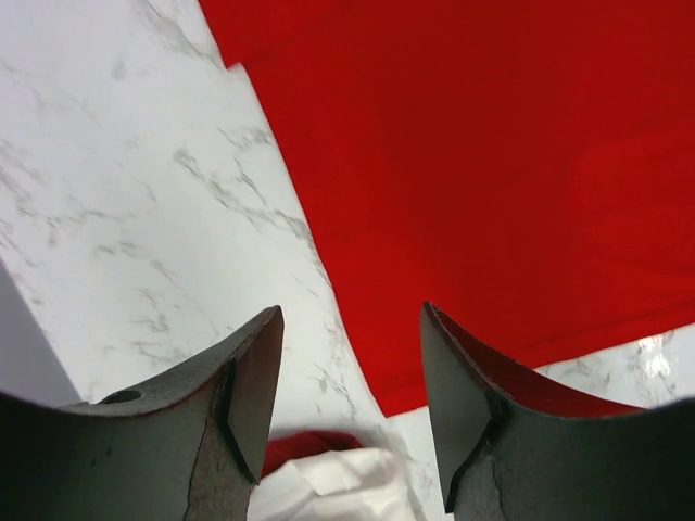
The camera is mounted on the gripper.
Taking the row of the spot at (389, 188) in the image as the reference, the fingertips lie below it.
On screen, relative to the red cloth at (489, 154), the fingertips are lower.
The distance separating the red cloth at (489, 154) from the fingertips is 16.5 centimetres.
